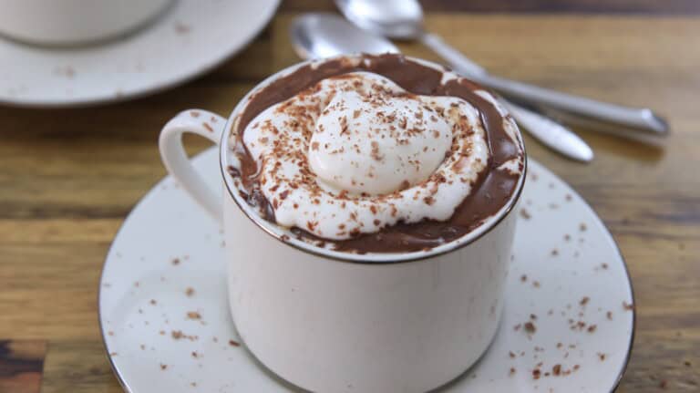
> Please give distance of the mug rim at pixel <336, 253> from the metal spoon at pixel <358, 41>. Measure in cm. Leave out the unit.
18.1
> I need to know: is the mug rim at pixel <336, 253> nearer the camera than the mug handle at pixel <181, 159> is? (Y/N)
Y.
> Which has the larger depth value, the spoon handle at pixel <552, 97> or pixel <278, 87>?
spoon handle at pixel <552, 97>
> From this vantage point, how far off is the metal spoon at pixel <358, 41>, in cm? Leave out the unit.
48.3
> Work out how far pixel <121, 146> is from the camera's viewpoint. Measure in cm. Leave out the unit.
44.5
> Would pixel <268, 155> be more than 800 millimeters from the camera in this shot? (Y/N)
N.
